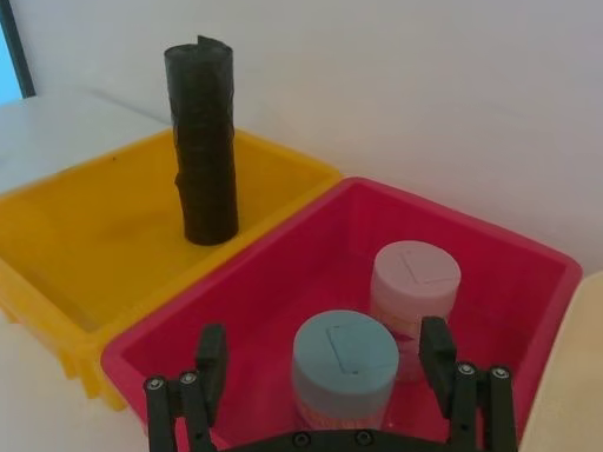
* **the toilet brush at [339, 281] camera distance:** Not visible.
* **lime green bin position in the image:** Can't see any lime green bin.
* **the red plastic bin at [267, 290] camera range:** 317 millimetres.
